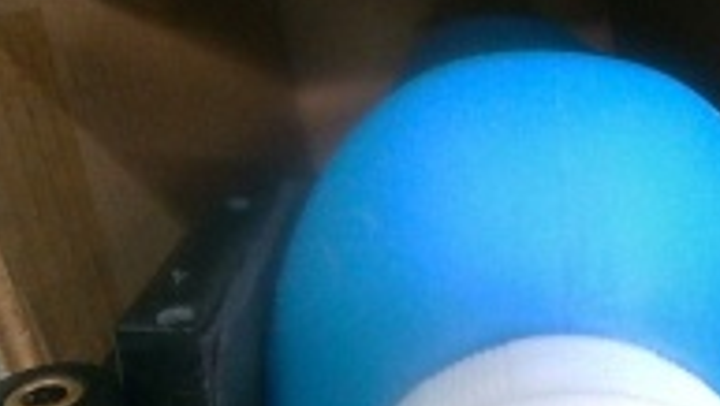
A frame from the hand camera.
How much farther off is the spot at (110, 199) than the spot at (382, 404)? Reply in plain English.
Relative to the camera, the spot at (110, 199) is deeper than the spot at (382, 404) by 0.04 meters.

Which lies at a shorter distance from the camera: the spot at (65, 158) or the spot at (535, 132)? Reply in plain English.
In the comparison between the spot at (65, 158) and the spot at (535, 132), the closer to the camera is the spot at (535, 132).

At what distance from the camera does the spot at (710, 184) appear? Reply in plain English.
The spot at (710, 184) appears at a camera distance of 0.07 meters.

